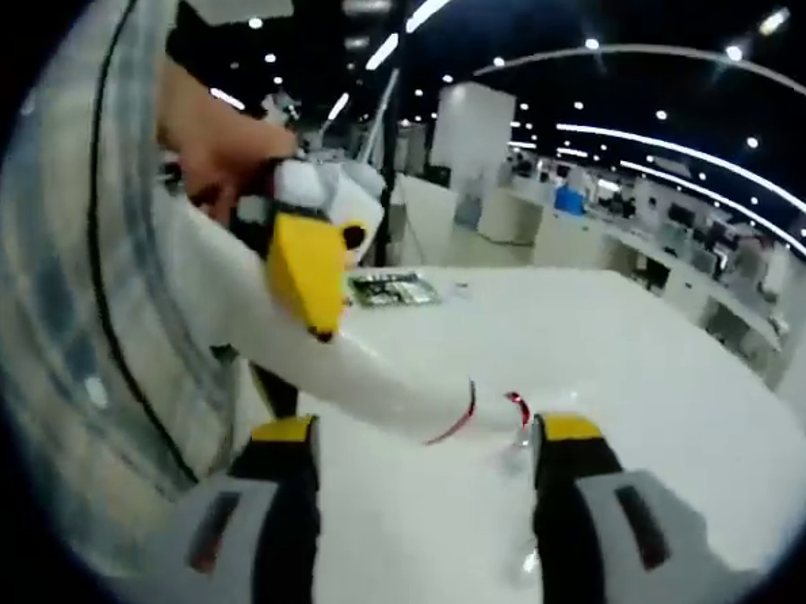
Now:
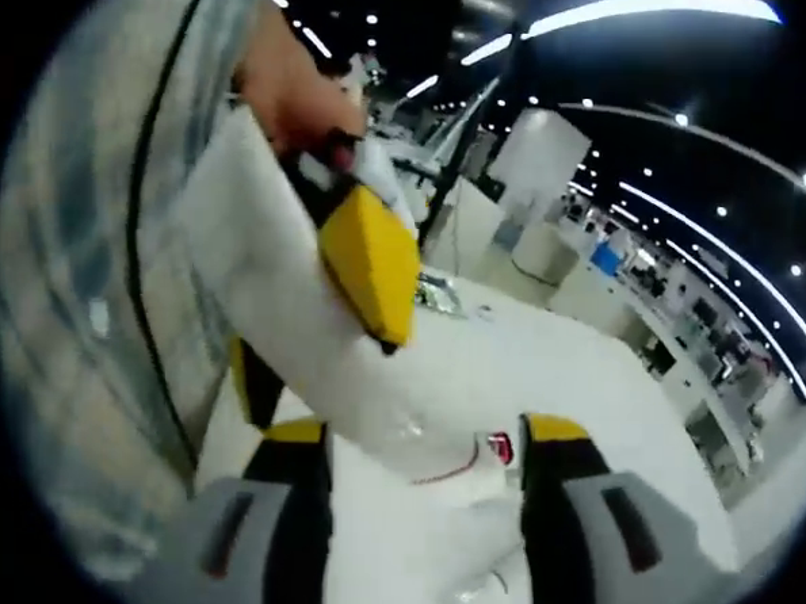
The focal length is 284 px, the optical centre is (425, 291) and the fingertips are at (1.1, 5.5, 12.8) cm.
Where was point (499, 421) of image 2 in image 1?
[507, 389]
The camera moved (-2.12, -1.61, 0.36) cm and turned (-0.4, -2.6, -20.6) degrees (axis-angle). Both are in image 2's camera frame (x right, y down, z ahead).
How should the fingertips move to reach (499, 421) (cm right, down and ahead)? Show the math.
In image 1: (507, 389)
Lens distortion: too large to triangulate
Depth ≈ 31.7 cm
Right of the camera ≈ 9.1 cm
Down from the camera ≈ 16.1 cm
From the fingertips = (right, down, depth) − fingertips = (9.1, 16.1, 31.7) − (1.1, 5.5, 12.8) = (8.0, 10.6, 18.9) cm
Is that point where the fingertips would close? no
